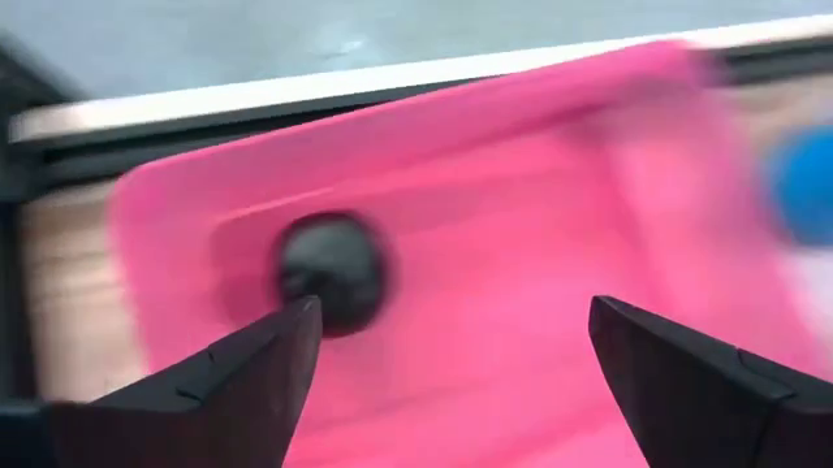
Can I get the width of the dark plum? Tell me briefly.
Maybe 0.043 m.

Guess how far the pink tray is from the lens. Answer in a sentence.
It's roughly 0.231 m from the lens.

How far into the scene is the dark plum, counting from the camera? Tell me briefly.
0.165 m from the camera.

